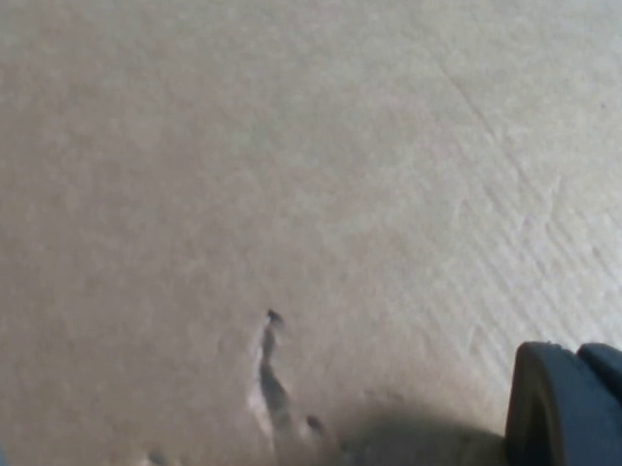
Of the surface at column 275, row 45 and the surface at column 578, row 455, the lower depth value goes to the surface at column 578, row 455.
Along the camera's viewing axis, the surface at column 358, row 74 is 6.1 inches out.
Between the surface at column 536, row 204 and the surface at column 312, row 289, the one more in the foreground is the surface at column 312, row 289.
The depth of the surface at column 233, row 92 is 5.5 inches.
